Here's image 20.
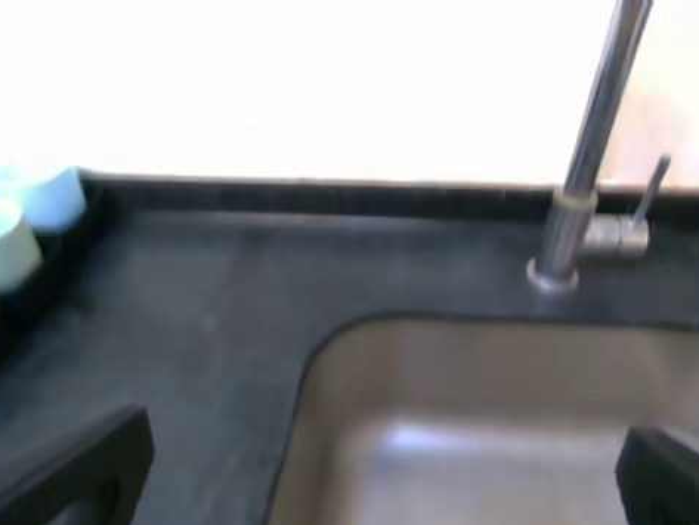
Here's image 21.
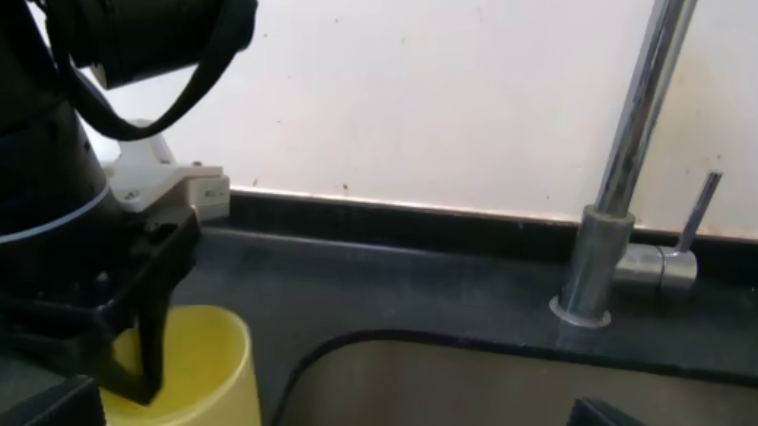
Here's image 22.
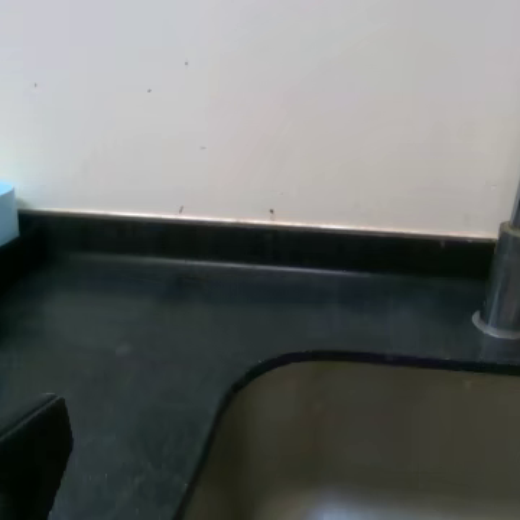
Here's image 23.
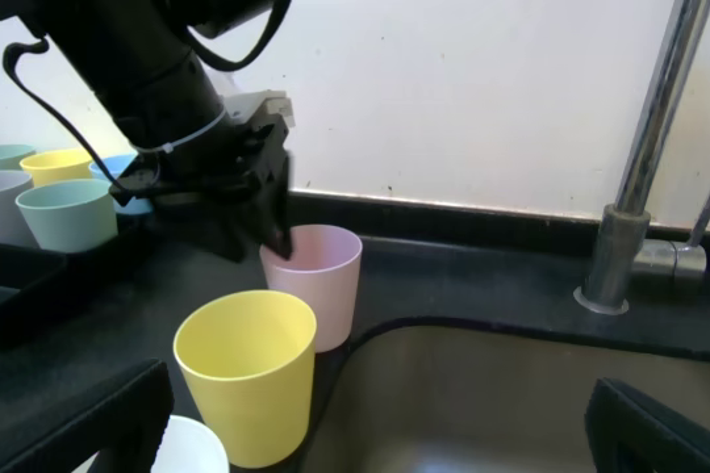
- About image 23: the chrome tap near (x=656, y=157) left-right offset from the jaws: Right: 0.22 m
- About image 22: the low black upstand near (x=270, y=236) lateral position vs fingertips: Left: 0.04 m
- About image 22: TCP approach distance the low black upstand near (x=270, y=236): 0.39 m
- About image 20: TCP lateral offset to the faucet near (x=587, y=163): Right: 0.16 m
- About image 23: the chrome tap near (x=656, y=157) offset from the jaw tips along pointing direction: 0.27 m
